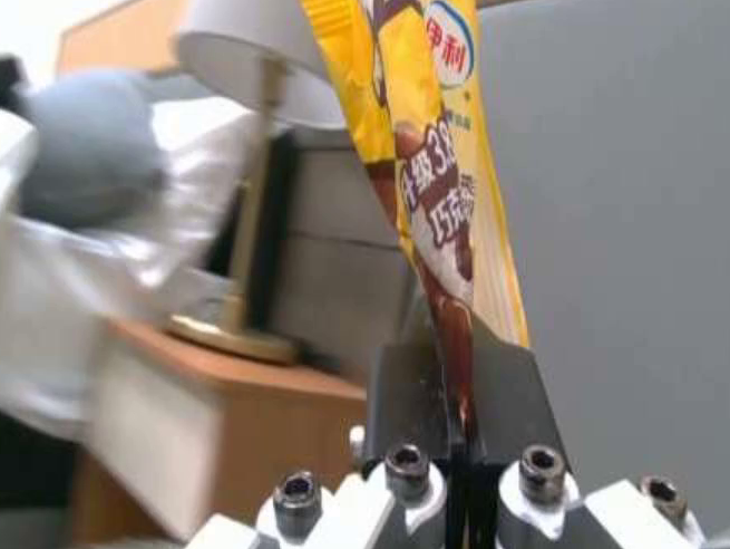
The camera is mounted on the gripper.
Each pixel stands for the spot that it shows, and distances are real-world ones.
Q: Length of the straight line joining the point at 262,165 and the point at 305,218?
A: around 9.5 cm
Q: Say whether the point at 690,470 sits closer to the lens than the point at 262,165 does.
A: yes
Q: how far away is the point at 589,67 from the point at 711,285
A: around 19.7 cm
Q: Of the point at 711,285 and the point at 59,470, which sits deeper in the scene?
A: the point at 59,470
Q: How far back from the lens is the point at 305,218?
A: around 92.7 cm
Q: In this image, is the point at 655,34 over 23 cm away from the camera?
A: yes
Q: What's the z-distance of the point at 589,67 from the camera?
A: around 52.7 cm
